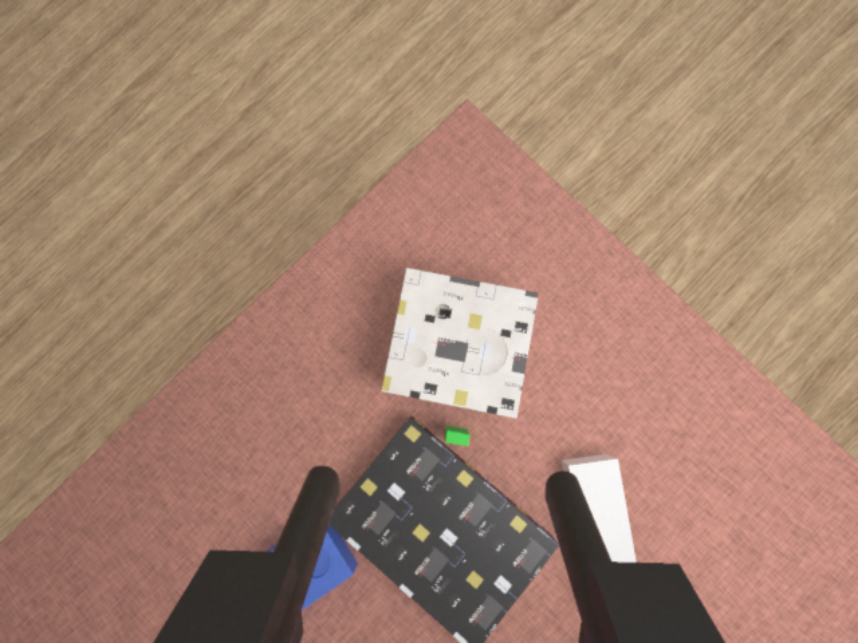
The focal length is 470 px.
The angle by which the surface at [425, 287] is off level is 0 degrees.
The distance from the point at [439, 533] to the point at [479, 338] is 20.4 centimeters.
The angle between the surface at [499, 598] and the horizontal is 0 degrees.
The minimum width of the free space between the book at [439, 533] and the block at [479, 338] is 2.4 centimeters.
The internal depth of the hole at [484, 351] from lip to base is 0.3 centimeters.
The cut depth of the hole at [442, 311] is 1.3 centimeters.
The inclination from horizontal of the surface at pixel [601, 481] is 0 degrees.
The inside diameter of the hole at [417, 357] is 1.9 centimeters.
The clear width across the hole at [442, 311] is 1.6 centimeters.
